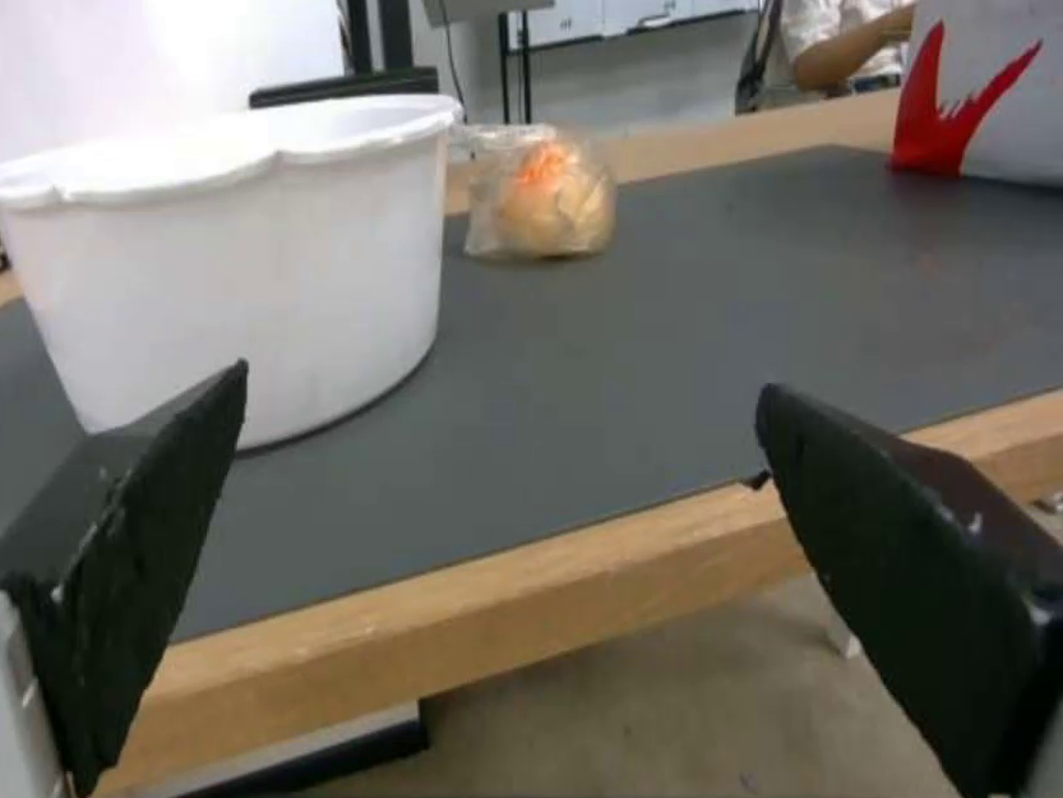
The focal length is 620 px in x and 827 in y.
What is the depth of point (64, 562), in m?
0.078
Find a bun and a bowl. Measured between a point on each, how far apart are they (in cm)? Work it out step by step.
Bun: at (541, 195), depth ≈ 42.2 cm
Bowl: at (221, 261), depth ≈ 23.9 cm
Offset across the image ≈ 16.3 cm
Depth offset = 42.2 - 23.9 = 18.3 cm
Total distance = sqrt(offset across the image^2 + depth offset^2) = sqrt(16.3^2 + 18.3^2) = 24.5 cm
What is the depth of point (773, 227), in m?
0.452
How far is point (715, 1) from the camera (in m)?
2.846
